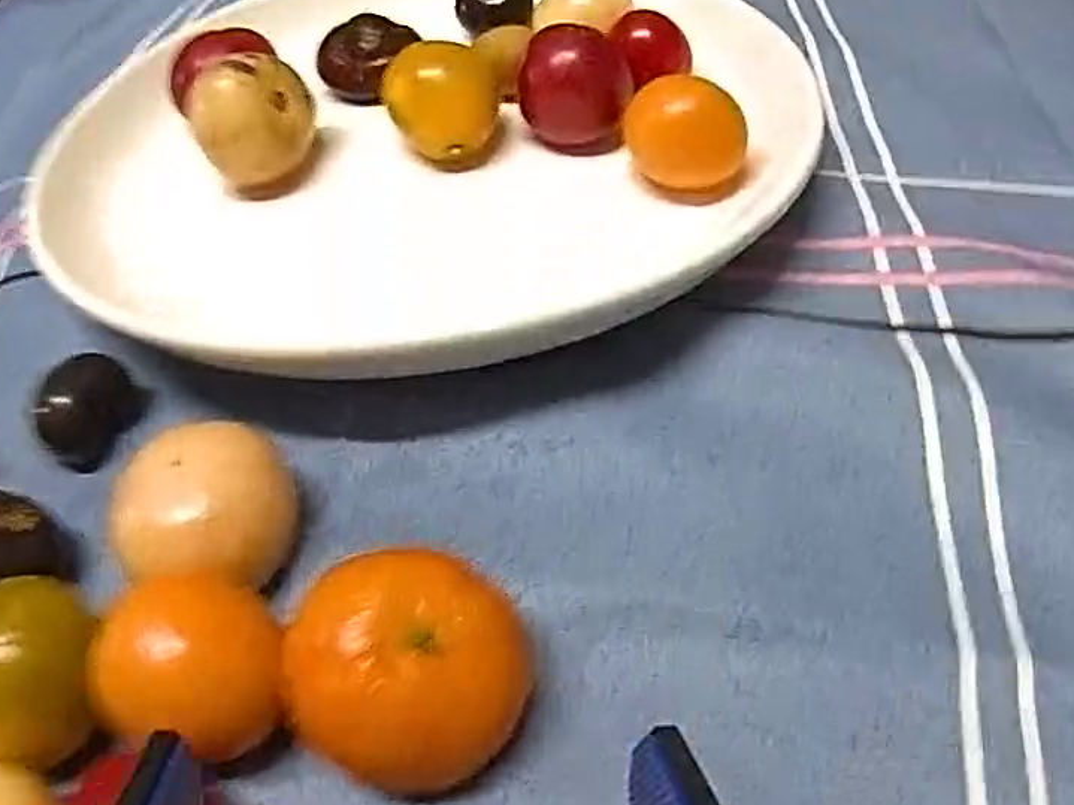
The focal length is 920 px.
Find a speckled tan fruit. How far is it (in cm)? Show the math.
Position in the image: (203, 501)
Opposite edges: (110, 498), (298, 507)
Apparent span = √((298 − 110)² + (507 − 498)²) = 188 px
True span ≈ 4.3 cm
Depth = focal length × true span / apparent span = 920 × 4.3 / 188 = 21.0 cm
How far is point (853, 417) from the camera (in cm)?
20.1
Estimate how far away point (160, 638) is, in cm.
16.5
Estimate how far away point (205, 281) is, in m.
0.27
